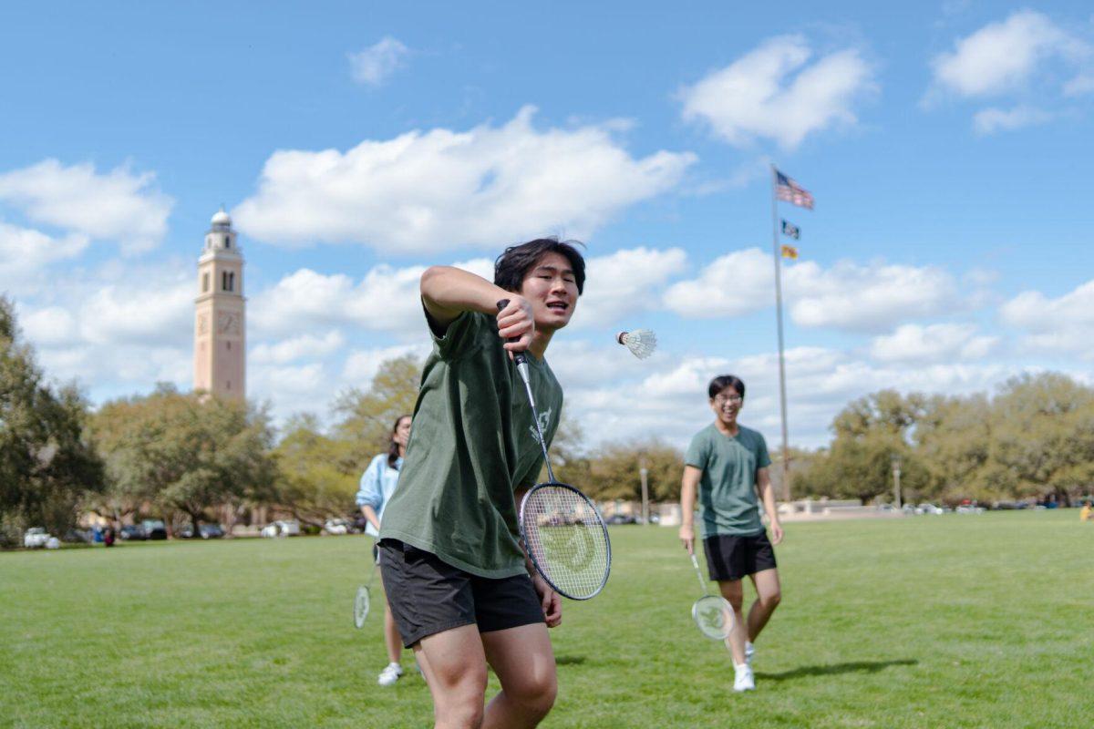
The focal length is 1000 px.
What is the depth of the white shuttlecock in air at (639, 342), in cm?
443.0
